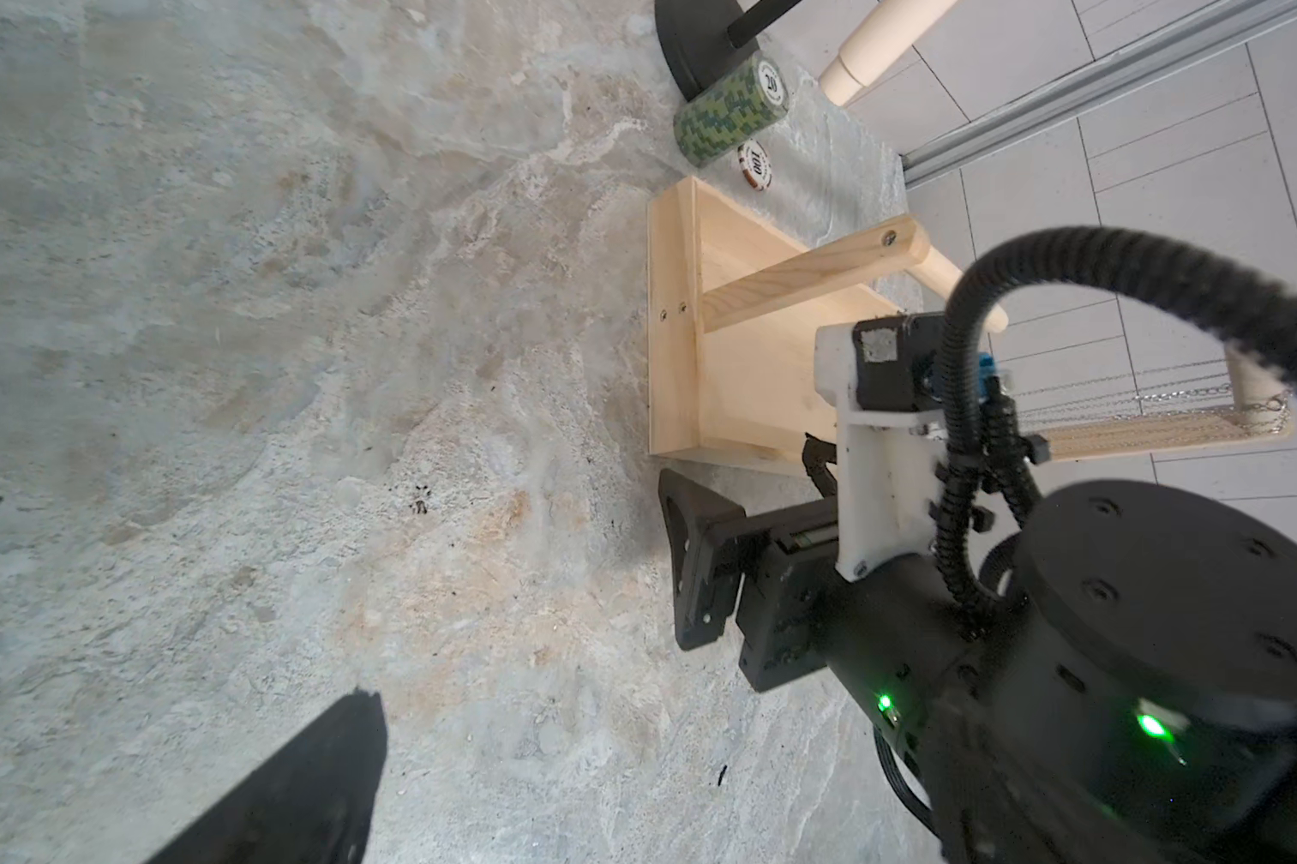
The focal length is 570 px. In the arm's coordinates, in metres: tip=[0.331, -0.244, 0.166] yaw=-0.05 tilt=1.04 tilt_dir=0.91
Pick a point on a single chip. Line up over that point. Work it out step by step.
Single chip: pixel (753, 164)
Spot straight below the gripper: (339, 647)
Offset right in the picture ≈ 0.240 m
Offset up in the picture ≈ 0.307 m
Picture right, in the arm's axes = (cos(yaw), sin(yaw)) = (cos(-0.05), sin(-0.05)) = (0.999, -0.050)
Picture up, in the arm's axes = (-sin(yaw), cos(yaw)) = (0.050, 0.999)
Move = offset right × picture right + offset up × picture up = 0.240 × (0.999, -0.050) + 0.307 × (0.050, 0.999) = (0.255, 0.295) m
Target = tip + move = (0.331, -0.244) + (0.255, 0.295) = (0.586, 0.051) m
Distance to move = √(0.255² + 0.295²) = 0.390 m
Already lined up (within 0.02 m)? 0.390 ≥ 0.02, so no
